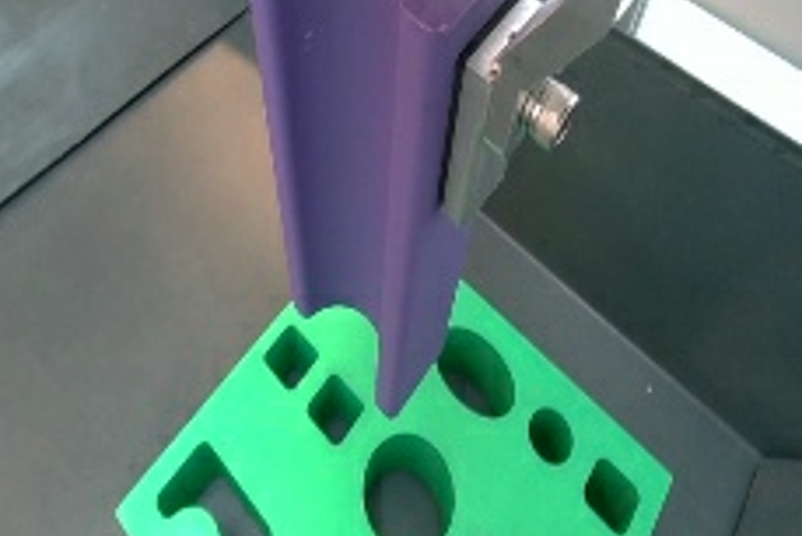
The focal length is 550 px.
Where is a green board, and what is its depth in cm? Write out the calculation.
Position in the image: (288, 506)
Edges: (148, 471), (663, 471)
Size in the image = 663 - 148 = 515 px
Physical size ≈ 29.9 cm
Distance = focal length × physical size / size in the image = 550 × 29.9 / 515 = 31.9 cm
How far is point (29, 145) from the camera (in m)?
0.48
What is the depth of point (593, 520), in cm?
30.2
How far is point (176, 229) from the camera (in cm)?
45.6
